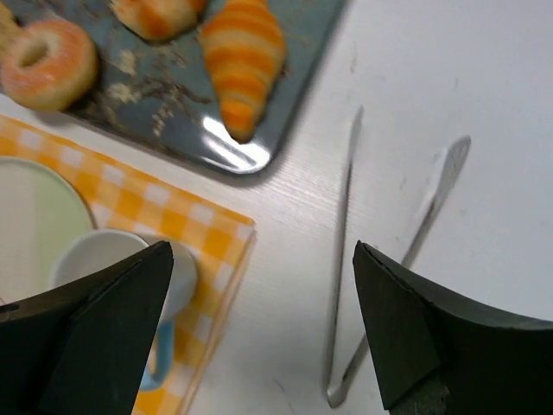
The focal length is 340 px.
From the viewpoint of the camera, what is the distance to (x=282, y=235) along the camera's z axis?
333mm

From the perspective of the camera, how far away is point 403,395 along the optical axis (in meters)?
0.093

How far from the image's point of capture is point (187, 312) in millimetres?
321

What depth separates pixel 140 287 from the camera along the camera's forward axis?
0.378 feet

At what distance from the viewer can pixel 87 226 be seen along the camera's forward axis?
1.084 ft

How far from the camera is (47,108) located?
326 millimetres

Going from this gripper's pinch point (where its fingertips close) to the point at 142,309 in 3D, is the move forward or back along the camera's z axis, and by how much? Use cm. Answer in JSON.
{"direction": "back", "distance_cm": 3.2}

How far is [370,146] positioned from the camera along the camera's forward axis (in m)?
0.338

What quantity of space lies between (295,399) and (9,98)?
0.433 metres

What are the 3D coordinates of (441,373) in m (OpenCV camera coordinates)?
(0.035, 0.035, 0.072)

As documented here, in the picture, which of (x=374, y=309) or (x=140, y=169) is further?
(x=140, y=169)

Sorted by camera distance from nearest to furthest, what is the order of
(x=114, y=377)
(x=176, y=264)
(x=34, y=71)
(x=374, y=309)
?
(x=114, y=377) → (x=374, y=309) → (x=176, y=264) → (x=34, y=71)

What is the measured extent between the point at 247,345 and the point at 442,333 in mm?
281

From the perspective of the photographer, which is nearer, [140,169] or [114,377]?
[114,377]

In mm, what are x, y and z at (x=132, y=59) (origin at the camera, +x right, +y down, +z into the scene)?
(-152, -162, 354)

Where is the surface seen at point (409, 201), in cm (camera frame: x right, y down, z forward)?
(12.9, -1.1, 33.0)

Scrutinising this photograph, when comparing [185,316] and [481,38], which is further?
[481,38]

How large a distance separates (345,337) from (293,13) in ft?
1.087

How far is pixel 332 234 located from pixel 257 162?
0.103 metres

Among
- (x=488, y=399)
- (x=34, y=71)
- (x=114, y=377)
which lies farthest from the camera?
(x=34, y=71)

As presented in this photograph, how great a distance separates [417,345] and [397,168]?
275mm

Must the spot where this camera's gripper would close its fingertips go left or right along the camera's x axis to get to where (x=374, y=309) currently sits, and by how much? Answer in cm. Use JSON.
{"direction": "right", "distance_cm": 4.1}

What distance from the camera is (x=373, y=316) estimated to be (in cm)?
12.1

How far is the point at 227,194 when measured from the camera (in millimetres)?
340

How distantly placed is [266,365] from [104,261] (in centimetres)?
18.0

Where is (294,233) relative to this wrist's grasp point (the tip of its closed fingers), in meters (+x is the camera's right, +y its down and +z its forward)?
(0.023, 0.004, 0.184)

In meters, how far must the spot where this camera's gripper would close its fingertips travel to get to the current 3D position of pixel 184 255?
0.170
